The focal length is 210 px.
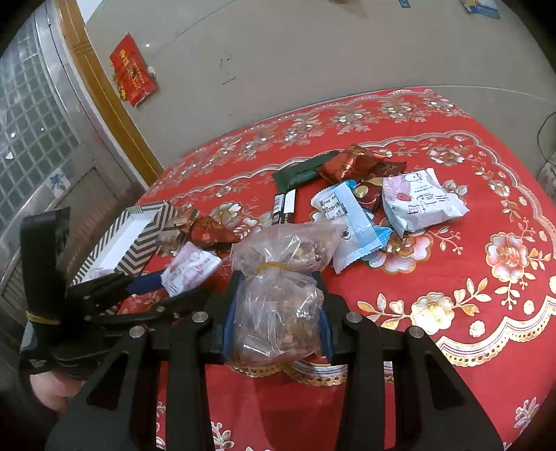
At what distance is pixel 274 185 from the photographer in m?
0.278

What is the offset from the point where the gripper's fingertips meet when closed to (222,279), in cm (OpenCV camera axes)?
(-5.0, 1.3, 6.3)

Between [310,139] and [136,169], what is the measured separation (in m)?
0.733

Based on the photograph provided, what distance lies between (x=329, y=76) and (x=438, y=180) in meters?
0.457

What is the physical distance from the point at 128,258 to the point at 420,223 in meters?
0.334

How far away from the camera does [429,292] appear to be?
10.9 cm

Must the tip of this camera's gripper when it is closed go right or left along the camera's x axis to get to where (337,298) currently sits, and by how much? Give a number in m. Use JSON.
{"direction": "right", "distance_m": 0.028}

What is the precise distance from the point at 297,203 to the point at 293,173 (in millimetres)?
47

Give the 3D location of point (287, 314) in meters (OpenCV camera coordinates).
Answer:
(0.006, 0.040, 0.092)

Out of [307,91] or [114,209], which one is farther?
[114,209]

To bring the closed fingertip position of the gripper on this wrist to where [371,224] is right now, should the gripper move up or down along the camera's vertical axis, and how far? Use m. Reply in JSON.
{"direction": "up", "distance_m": 0.038}

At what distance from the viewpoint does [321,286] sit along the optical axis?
0.341 feet

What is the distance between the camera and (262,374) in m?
0.117

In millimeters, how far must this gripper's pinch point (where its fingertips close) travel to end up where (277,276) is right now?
30

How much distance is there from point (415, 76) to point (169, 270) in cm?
68.1

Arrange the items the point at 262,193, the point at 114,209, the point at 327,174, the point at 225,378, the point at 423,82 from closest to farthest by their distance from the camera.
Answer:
the point at 225,378
the point at 327,174
the point at 262,193
the point at 423,82
the point at 114,209

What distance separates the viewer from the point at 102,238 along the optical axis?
1.200ft

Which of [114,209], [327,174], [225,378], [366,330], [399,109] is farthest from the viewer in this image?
[114,209]

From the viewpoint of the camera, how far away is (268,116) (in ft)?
1.905

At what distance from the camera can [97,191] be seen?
574mm

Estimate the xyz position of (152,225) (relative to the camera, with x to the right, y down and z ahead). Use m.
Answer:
(-0.179, -0.002, 0.277)

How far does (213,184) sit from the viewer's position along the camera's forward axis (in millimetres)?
365

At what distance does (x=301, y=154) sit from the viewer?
31.3cm

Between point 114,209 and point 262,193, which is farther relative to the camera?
point 114,209

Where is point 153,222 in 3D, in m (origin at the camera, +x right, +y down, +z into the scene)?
(-0.178, -0.006, 0.278)

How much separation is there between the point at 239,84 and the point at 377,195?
0.555 m

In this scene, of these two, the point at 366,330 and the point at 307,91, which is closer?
the point at 366,330
